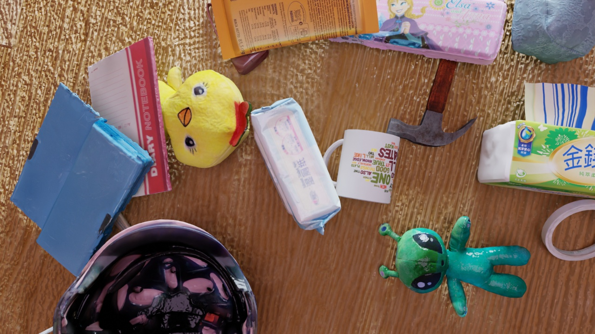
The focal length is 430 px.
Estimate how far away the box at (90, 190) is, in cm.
59.7
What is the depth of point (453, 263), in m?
0.539
